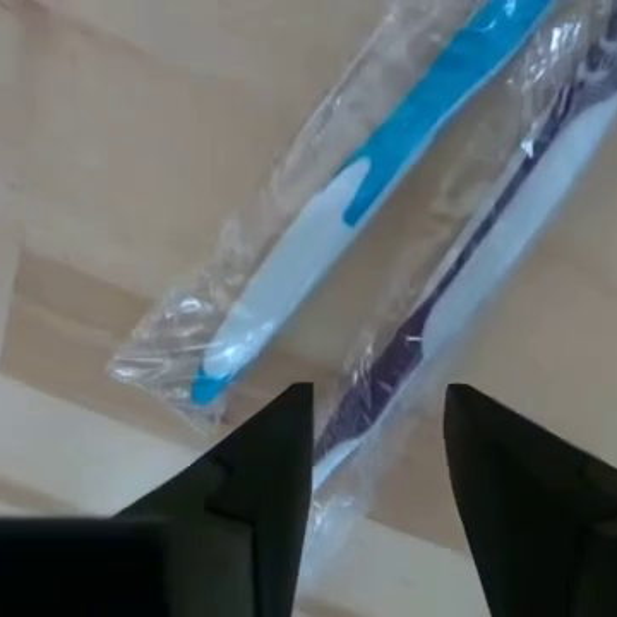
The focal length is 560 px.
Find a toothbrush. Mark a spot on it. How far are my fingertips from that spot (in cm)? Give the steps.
Where the fingertips would meet: at (381, 406), depth ≈ 10.9 cm
Toothbrush: at (340, 208), depth ≈ 11.8 cm
Forward = object depth - fingertip depth = 11.8 - 10.9 = 0.9 cm
Right of the fingertips ≈ -0.8 cm
Down from the fingertips ≈ -4.0 cm
Straight-line distance = √(forward² + right² + down²) = √(0.9² + (-0.8)² + (-4.0)²) = 4.2 cm
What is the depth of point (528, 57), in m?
0.11
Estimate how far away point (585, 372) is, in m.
0.13
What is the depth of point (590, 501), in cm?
6.2
